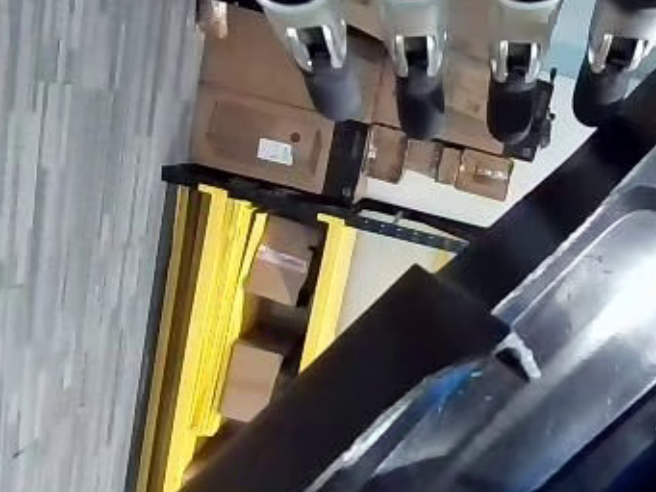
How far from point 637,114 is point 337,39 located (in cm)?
8.3

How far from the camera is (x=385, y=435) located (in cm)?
14.1

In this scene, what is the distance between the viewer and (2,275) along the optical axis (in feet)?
4.594

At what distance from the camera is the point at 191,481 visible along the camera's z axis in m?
0.143

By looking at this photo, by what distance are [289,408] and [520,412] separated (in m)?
0.073

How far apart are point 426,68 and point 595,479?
0.152 metres

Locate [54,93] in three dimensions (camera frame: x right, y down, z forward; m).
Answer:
(-0.565, -0.320, 1.422)

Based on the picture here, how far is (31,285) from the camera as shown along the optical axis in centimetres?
150.0

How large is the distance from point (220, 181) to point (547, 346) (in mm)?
1771

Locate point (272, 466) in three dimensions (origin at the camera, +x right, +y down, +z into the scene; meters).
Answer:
(-0.012, 0.048, 0.131)

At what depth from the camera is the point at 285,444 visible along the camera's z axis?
0.434ft

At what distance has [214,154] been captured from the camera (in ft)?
6.449

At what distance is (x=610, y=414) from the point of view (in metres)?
0.187

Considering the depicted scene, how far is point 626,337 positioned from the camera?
17.4 cm

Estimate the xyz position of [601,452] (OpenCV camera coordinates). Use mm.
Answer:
(94, 72, 193)

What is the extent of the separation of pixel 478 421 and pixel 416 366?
5.0 cm

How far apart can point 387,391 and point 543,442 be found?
83 millimetres

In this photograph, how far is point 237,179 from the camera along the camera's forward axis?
1.883m
